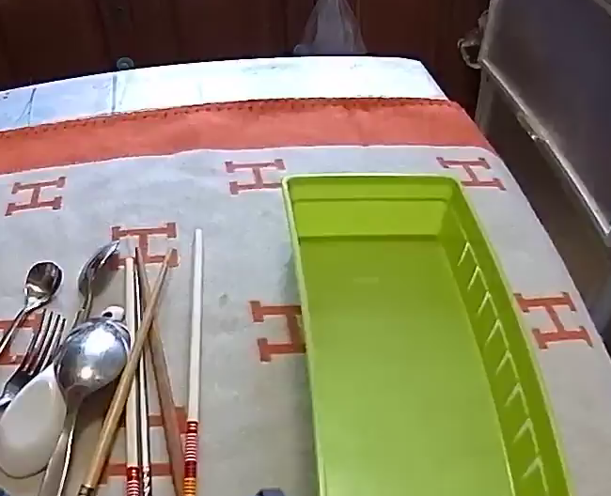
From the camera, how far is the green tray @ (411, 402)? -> 0.299 m.
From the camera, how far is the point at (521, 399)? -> 0.273 m.
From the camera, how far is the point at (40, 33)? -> 1.039 m.
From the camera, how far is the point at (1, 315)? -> 0.327 m.
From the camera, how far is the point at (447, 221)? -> 0.381 m.
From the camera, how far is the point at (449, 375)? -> 0.313 m.
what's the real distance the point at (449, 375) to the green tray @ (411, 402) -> 0.031 m.
